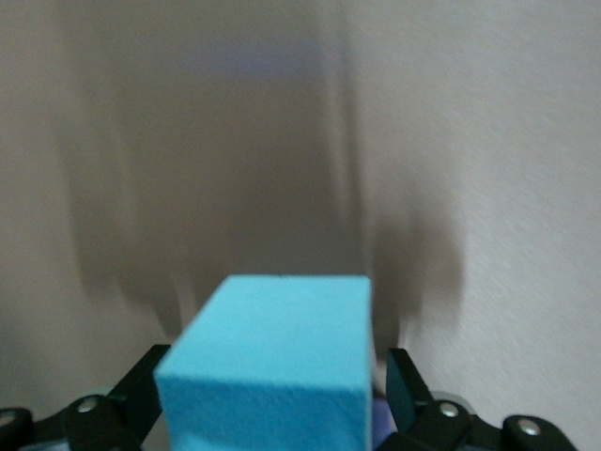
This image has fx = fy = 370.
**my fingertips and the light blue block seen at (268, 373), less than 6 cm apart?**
No.

